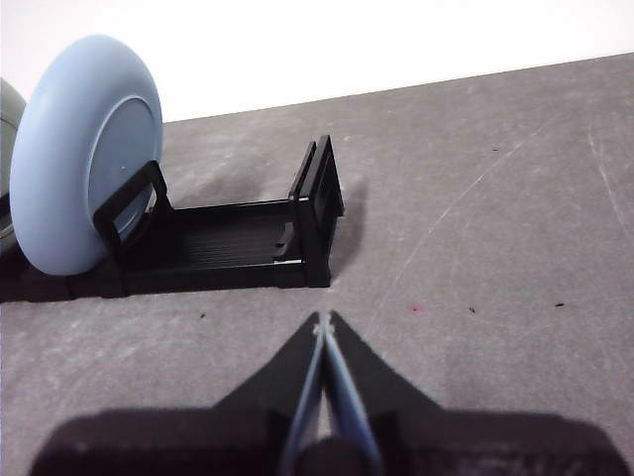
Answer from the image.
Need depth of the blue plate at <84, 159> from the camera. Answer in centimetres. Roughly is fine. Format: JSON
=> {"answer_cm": 31}
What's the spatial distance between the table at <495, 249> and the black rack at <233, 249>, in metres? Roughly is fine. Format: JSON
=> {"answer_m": 0.22}
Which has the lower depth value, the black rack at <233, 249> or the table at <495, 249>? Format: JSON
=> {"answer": "table"}
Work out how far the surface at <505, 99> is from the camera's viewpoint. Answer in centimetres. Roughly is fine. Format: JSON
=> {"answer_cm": 60}
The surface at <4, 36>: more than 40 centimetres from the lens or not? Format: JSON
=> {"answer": true}
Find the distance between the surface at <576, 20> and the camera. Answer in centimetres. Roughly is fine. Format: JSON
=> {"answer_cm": 67}
